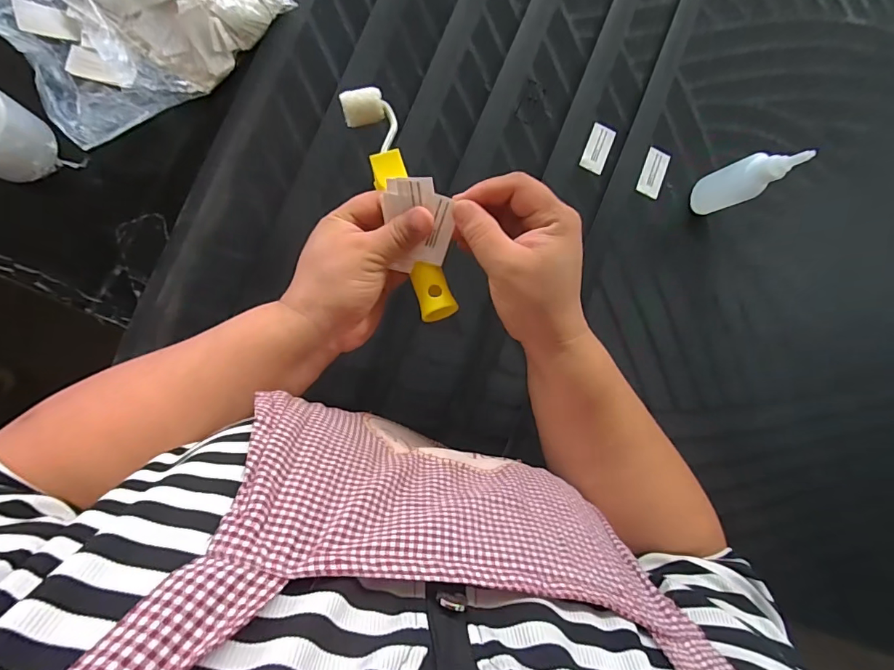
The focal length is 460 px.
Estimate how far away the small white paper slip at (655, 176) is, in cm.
49.5
